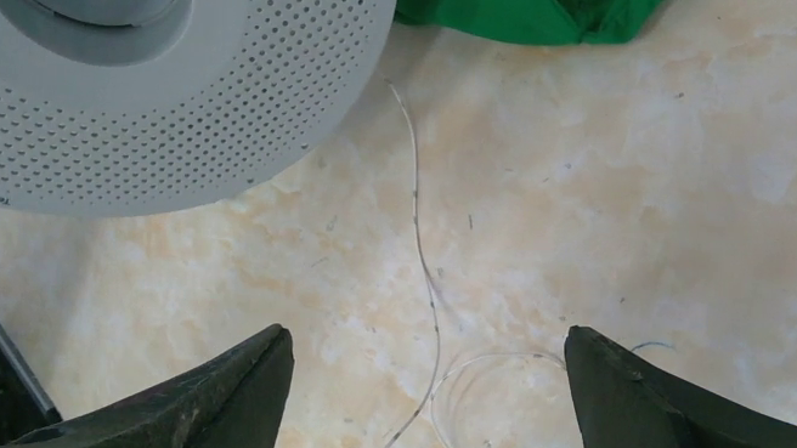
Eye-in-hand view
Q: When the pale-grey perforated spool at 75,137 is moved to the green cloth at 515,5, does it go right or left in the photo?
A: right
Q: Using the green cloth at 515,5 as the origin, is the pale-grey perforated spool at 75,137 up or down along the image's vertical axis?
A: down
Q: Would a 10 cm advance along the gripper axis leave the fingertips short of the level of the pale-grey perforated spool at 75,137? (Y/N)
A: N
